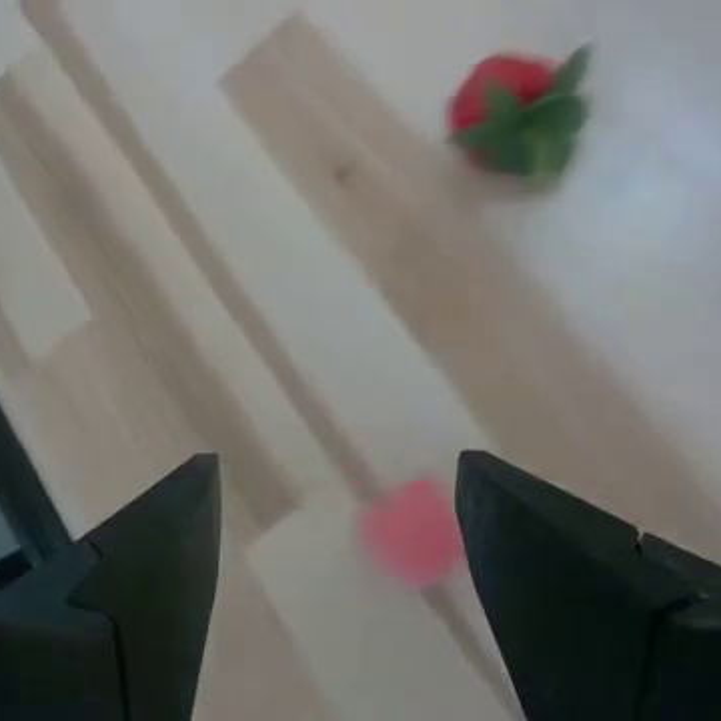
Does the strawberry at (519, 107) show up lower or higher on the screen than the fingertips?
Higher.
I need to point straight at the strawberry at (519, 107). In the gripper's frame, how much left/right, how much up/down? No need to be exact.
5 centimetres right / 6 centimetres up.
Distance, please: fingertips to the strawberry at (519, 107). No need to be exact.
Approximately 12 centimetres.
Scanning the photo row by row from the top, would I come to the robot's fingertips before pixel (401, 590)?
Yes.
